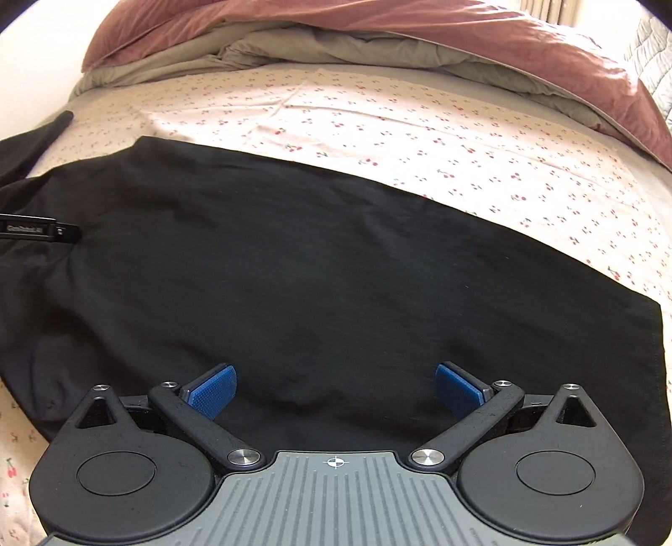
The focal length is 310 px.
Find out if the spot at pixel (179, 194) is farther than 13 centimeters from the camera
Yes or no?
Yes

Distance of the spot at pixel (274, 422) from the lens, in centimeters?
Maybe 15 centimeters.

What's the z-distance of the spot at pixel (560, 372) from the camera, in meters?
About 0.16 meters.

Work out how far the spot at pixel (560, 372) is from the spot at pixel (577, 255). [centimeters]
My estimate is 13 centimeters.

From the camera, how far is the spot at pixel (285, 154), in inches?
It's 11 inches away.

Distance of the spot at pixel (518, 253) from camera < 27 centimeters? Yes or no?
Yes

